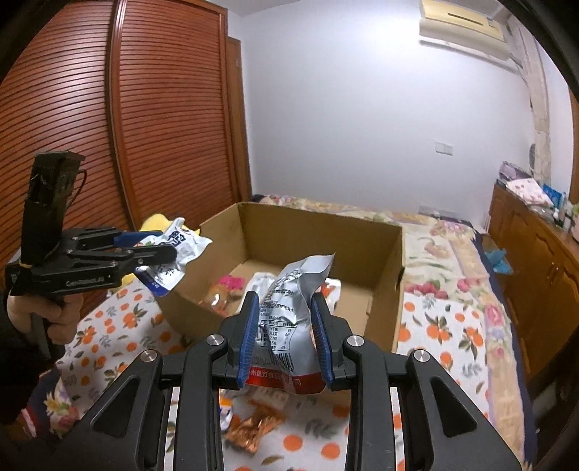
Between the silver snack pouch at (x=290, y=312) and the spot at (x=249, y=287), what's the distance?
268 mm
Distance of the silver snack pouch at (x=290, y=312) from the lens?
104 mm
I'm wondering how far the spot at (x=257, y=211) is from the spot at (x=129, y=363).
348 mm
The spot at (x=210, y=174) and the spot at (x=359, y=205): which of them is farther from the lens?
the spot at (x=359, y=205)
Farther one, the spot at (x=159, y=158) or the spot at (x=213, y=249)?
the spot at (x=159, y=158)
